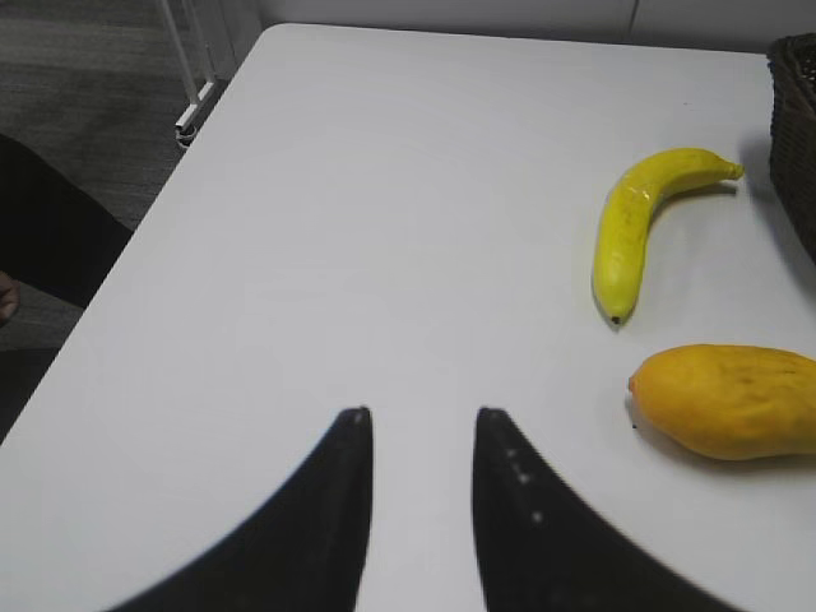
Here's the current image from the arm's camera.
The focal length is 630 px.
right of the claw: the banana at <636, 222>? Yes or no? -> yes
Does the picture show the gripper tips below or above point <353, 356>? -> below
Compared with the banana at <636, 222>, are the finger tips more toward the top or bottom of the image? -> bottom
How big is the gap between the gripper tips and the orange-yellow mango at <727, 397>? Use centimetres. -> 22.8 cm
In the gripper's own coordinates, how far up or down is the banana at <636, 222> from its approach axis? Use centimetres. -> 3.0 cm down
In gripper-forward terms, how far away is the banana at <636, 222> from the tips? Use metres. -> 0.288 m
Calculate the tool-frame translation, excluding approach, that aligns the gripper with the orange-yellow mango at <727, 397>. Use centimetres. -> 14.5 cm to the right and 7.9 cm down
